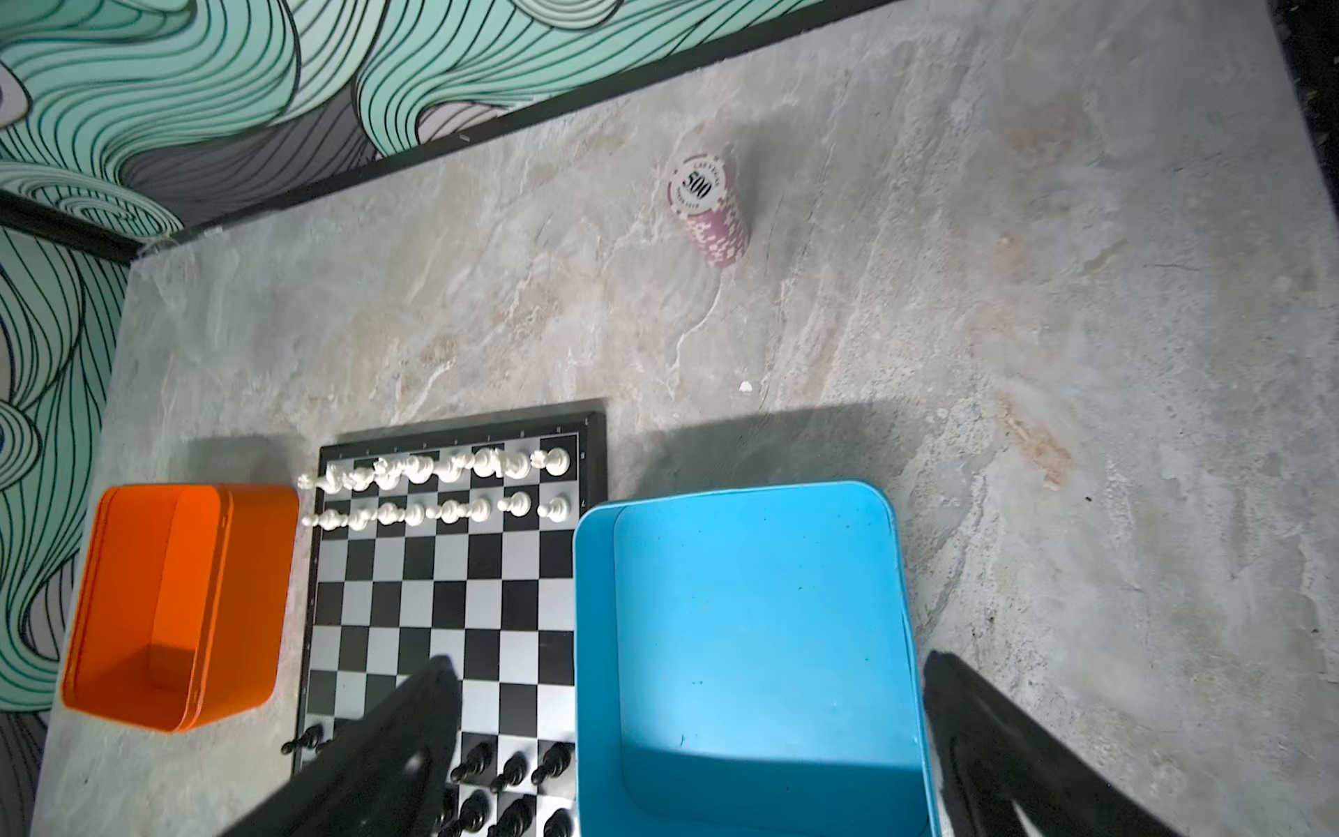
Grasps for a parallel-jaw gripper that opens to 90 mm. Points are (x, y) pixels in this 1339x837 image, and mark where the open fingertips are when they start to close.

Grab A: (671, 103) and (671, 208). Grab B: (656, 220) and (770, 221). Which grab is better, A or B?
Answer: B

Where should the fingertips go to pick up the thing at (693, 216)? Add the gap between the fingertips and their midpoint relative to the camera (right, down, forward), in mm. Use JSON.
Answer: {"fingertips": [[672, 239], [753, 189]], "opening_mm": 61, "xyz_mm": [15, -124, 315]}

